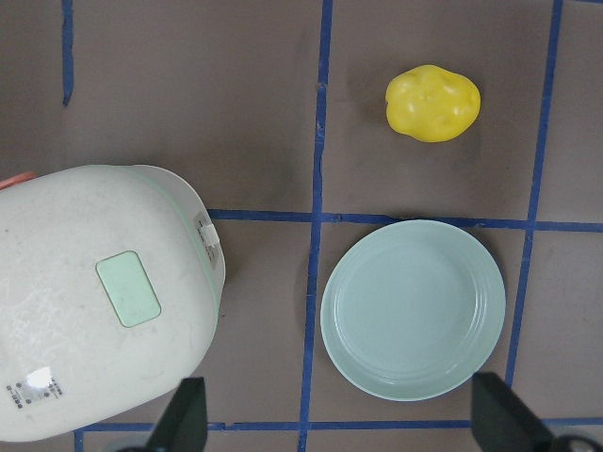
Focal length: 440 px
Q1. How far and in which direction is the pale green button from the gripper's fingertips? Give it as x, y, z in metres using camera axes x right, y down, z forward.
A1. (-0.122, -0.029, 0.103)

